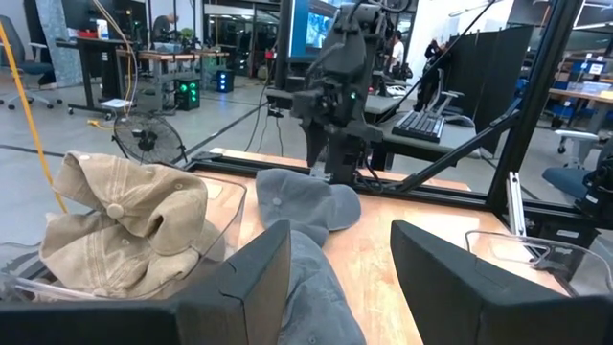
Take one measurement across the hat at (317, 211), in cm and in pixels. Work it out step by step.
Physical span ~ 19.7 cm
Opposite edges: (258, 195), (356, 222)
Span in pixels = sqrt((356 - 258)**2 + (222 - 195)**2) = 102 px
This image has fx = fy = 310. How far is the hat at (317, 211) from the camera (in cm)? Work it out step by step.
Distance from the camera = focal length * physical span / span in pixels = 310 * 19.7 / 102 = 59.9 cm
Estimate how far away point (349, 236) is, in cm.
57.4
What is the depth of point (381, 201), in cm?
72.4
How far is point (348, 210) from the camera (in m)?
0.605
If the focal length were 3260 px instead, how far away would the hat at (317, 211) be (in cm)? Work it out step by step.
Distance from the camera = focal length * physical span / span in pixels = 3260 * 19.7 / 102 = 629.6 cm
